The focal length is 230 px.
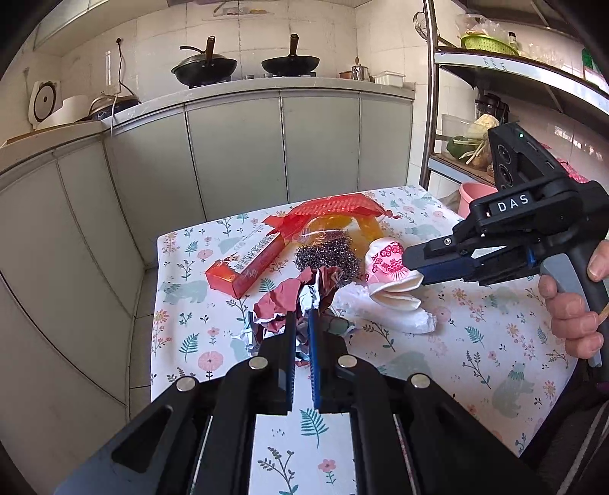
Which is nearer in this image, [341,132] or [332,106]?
[332,106]

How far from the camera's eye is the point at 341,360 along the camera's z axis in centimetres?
7.9

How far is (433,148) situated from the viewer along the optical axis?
0.657 meters

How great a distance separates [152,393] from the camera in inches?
5.53

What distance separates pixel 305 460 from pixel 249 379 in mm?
106

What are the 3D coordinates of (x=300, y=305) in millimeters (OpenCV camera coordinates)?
(-1, 28, 140)

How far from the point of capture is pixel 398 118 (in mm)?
1040

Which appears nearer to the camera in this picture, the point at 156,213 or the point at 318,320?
the point at 318,320

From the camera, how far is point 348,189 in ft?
3.937

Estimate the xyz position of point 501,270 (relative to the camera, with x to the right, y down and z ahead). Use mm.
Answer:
(174, 10, 151)

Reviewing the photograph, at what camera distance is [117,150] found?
647mm

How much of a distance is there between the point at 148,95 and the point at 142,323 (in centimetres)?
130.1

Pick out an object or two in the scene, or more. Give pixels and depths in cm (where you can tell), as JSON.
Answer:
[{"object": "metal shelf rack", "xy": [520, 68]}, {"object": "pink bucket", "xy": [476, 194]}, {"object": "floral tablecloth", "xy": [476, 343], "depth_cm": 17.3}, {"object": "crumpled maroon-and-silver foil wrapper", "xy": [289, 305]}, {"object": "steel wool scourer", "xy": [329, 255], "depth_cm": 23.7}, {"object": "orange carton", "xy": [247, 263], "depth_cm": 24.7}]

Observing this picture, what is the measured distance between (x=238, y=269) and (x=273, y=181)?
0.868m

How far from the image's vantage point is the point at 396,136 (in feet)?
3.611

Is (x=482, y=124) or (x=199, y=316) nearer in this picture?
(x=199, y=316)

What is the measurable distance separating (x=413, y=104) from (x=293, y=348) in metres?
1.445

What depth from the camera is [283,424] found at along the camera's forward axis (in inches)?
5.40
